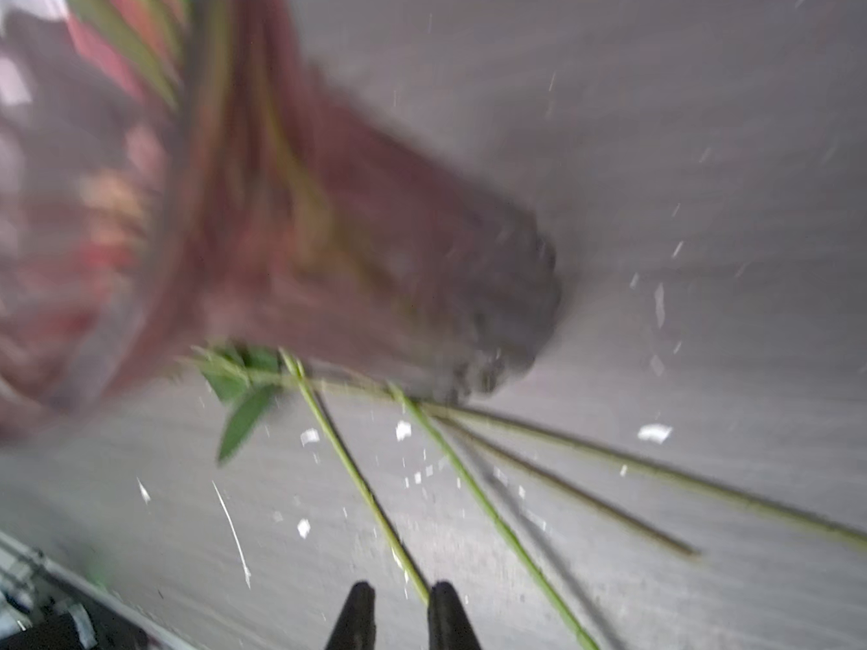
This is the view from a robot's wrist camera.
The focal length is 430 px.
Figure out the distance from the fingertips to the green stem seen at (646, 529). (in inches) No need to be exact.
6 in
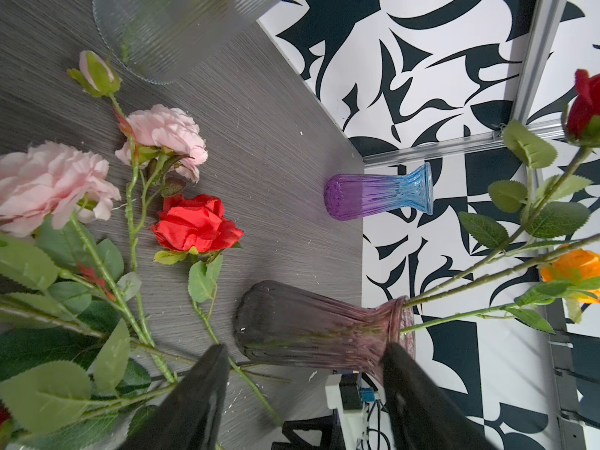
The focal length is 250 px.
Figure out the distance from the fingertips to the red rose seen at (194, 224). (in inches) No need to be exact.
8 in
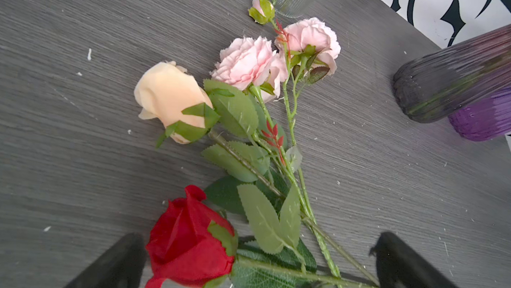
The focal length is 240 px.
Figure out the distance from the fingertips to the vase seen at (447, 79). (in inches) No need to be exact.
16 in
